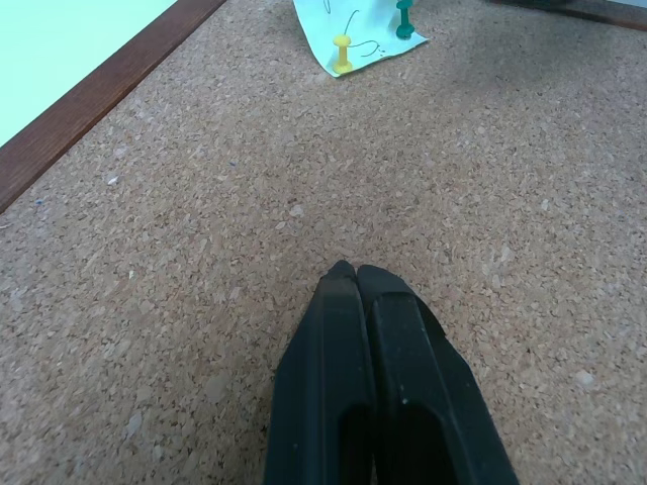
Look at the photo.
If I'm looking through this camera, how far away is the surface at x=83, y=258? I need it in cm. 10.7 cm.
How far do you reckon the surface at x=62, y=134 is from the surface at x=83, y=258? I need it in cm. 5.1 cm
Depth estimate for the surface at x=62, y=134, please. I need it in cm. Approximately 13.0 cm.
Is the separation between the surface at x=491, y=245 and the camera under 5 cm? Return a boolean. false
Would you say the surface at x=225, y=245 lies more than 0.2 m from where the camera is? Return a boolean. false
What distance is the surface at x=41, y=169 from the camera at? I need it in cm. Roughly 12.2 cm from the viewpoint.
